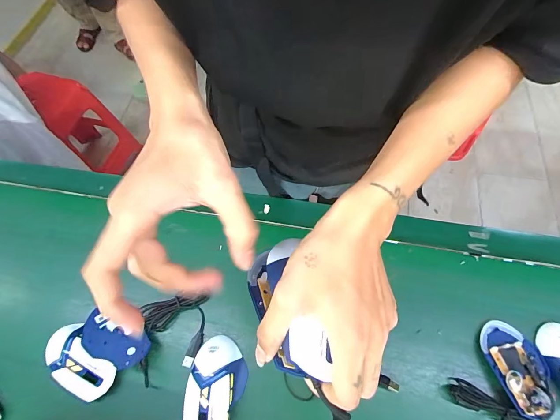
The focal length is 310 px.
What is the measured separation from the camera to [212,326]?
0.465 meters

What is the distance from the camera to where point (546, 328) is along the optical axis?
1.408ft

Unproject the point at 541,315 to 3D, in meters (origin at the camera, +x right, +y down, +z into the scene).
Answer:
(0.372, 0.150, 0.445)

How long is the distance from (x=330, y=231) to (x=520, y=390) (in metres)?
0.376

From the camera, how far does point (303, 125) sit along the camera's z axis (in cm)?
33.3

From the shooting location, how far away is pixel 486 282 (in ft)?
1.561

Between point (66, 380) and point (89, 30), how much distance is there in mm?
2136

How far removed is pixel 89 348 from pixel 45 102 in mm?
1008

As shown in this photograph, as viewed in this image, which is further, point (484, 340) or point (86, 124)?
point (86, 124)

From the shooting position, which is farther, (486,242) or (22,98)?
(22,98)

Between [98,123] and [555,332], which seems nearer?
[555,332]

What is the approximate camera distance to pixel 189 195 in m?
0.200

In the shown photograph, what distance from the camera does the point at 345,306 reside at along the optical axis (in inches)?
7.91

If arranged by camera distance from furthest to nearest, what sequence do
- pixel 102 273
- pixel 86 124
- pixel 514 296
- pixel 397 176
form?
pixel 86 124 > pixel 514 296 > pixel 397 176 > pixel 102 273

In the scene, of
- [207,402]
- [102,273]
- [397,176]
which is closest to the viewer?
[102,273]

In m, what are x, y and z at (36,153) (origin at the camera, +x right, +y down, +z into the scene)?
(-0.834, -0.193, 1.071)

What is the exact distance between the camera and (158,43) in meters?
0.256

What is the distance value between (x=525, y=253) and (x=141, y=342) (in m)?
0.596

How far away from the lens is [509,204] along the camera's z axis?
4.248ft

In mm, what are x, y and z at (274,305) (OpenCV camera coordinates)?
(-3, 65, 214)

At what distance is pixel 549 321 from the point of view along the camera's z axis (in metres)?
0.432

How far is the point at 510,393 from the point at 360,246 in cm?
35.7

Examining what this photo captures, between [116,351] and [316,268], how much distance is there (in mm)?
360
